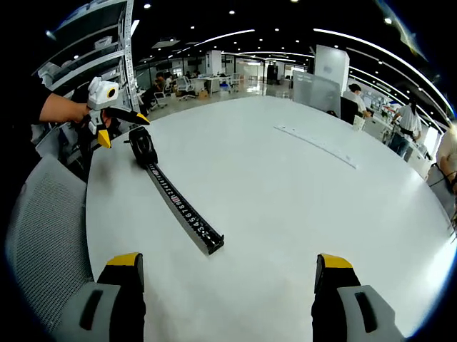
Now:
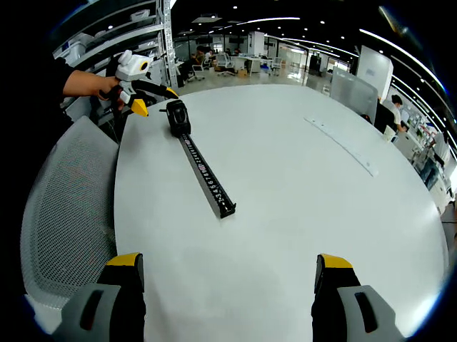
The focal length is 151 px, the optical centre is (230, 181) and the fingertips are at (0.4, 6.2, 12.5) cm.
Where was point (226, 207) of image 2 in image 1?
[213, 241]
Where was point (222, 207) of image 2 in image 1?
[208, 242]
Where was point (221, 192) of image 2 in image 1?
[203, 225]
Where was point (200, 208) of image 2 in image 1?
[181, 244]
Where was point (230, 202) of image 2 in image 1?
[216, 234]
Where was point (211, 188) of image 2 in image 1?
[191, 222]
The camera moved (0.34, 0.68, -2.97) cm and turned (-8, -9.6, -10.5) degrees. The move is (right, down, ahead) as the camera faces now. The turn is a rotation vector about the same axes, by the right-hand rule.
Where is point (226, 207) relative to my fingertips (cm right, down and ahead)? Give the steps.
Same point in image 1: (213, 241)
Lens distortion: small
Without the rotation = (213, 241) rotated by (8, 9.6, 10.5) degrees = (230, 216)
Parallax in y = 216 - 207 = 9 px, too small to triangulate
Depth by eye ≈ 21.6 cm
Right of the camera = (x - centre x) · depth / focal length = (226 - 230) · 21.6 / 151 = -0.6 cm
Down from the camera = (y - centre y) · depth / focal length = (207 - 181) · 21.6 / 151 = 3.7 cm
From the fingertips = (right, down, depth) - fingertips = (-0.6, 3.7, 21.6) - (0.4, 6.2, 12.5) = (-1.0, -2.5, 9.1) cm
Would the fingertips close on that exact spot? no
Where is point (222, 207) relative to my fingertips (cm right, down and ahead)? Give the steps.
Same point in image 1: (208, 242)
Lens distortion: small
Without the rotation = (208, 242) rotated by (8, 9.6, 10.5) degrees = (226, 216)
Parallax in y = 216 - 207 = 9 px, too small to triangulate
Depth by eye ≈ 21.6 cm
Right of the camera = (x - centre x) · depth / focal length = (222 - 230) · 21.6 / 151 = -1.1 cm
Down from the camera = (y - centre y) · depth / focal length = (207 - 181) · 21.6 / 151 = 3.7 cm
From the fingertips = (right, down, depth) - fingertips = (-1.1, 3.7, 21.6) - (0.4, 6.2, 12.5) = (-1.5, -2.5, 9.1) cm
Would the fingertips close on that exact spot? no
